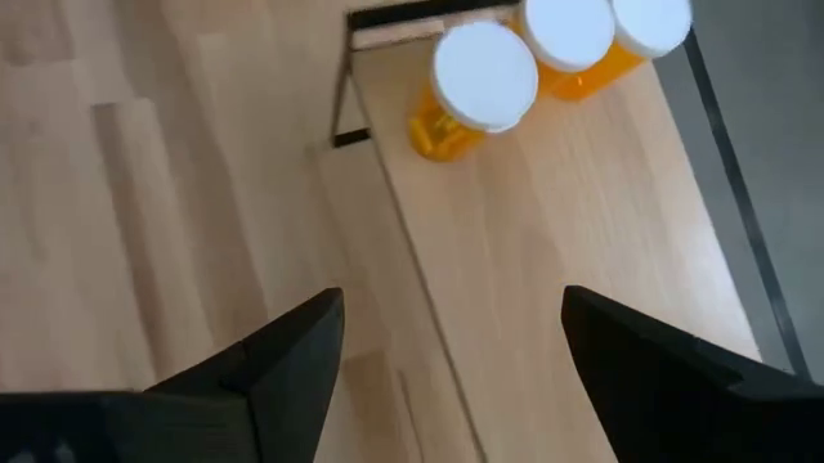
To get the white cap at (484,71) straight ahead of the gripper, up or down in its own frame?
up
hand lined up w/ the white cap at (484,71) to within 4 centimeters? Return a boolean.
False
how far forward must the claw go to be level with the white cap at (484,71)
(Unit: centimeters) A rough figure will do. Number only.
8
